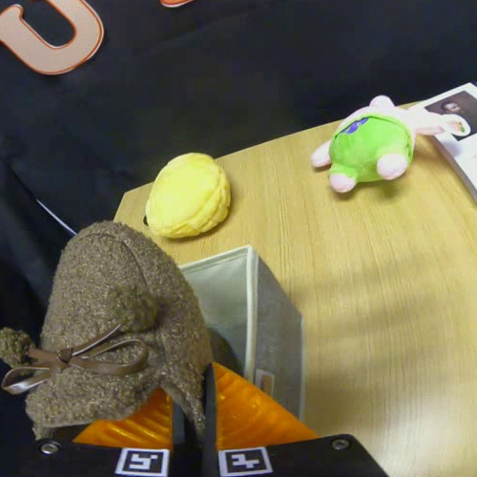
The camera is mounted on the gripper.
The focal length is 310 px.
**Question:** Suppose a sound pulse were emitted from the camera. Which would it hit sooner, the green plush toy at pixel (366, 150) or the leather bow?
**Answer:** the leather bow

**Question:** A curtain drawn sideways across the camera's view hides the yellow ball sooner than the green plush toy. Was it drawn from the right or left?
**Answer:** left

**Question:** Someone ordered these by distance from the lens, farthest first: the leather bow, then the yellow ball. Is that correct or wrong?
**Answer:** wrong

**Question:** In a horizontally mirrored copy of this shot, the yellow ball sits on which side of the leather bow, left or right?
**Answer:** left

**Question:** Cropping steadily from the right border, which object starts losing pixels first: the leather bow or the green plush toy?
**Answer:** the green plush toy

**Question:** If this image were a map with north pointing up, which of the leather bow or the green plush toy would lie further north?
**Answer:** the green plush toy

